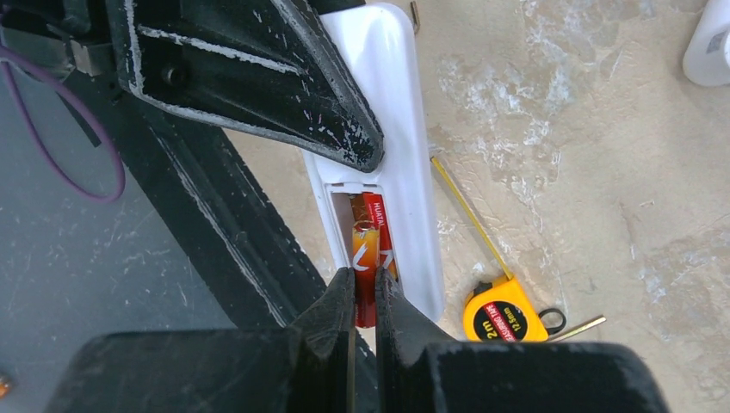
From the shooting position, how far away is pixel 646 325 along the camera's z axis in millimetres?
284

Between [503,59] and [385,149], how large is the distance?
19.1 cm

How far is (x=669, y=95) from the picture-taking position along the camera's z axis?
25.0 cm

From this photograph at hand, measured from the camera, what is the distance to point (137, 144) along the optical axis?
350mm

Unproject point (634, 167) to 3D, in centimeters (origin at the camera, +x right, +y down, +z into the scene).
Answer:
(18.7, -3.2, 26.4)

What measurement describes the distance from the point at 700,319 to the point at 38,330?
2.150 feet

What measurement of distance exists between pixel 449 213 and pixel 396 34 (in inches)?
8.09

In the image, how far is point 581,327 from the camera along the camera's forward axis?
293mm

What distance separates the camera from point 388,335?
3.10 inches

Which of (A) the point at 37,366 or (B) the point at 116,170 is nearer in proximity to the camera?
(B) the point at 116,170

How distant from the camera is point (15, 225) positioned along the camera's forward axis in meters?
0.405

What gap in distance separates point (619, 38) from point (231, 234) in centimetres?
34.4

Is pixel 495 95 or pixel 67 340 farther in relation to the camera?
pixel 67 340

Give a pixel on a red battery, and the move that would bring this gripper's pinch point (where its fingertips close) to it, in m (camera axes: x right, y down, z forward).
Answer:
(366, 299), offset (0.000, -0.002, -0.044)

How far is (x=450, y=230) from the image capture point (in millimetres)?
302

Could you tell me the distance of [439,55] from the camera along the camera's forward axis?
0.276 metres

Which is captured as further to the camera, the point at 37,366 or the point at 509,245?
the point at 37,366

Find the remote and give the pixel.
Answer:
[405, 129]

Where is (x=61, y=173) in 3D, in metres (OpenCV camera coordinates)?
(-0.313, -0.039, 0.372)
